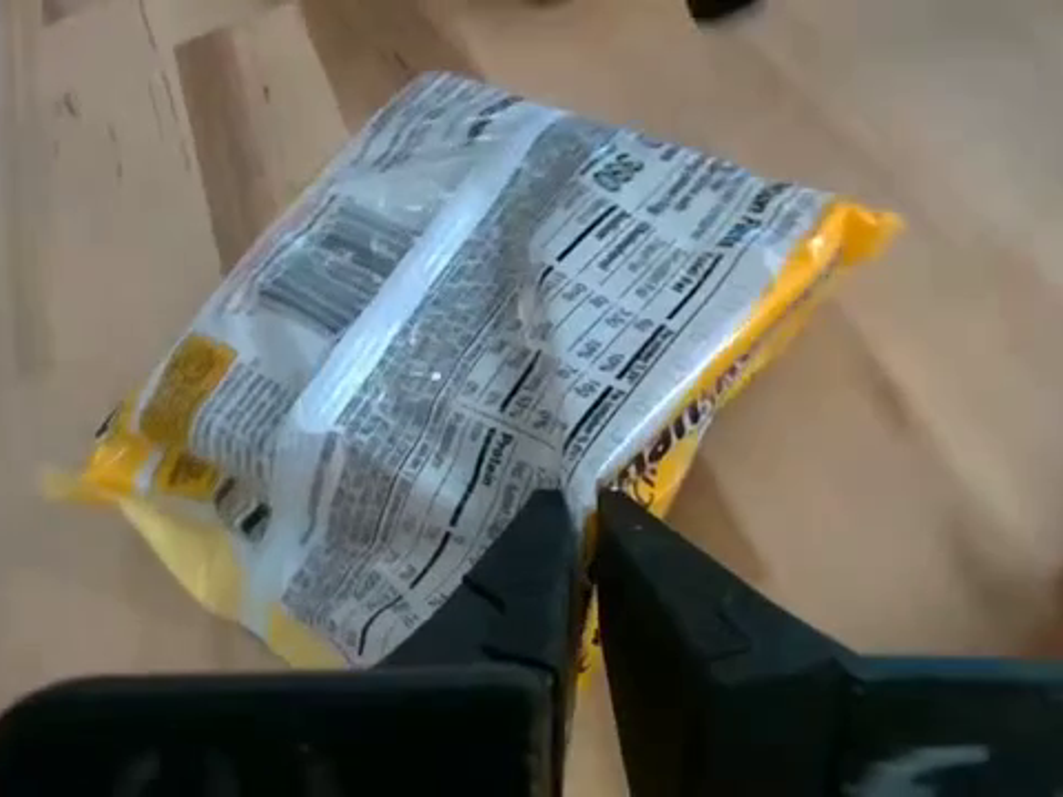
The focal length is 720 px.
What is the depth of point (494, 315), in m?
0.127
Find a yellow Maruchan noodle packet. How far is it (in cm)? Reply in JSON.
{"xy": [481, 335], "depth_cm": 12.6}
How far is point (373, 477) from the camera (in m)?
0.121
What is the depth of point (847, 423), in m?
0.148
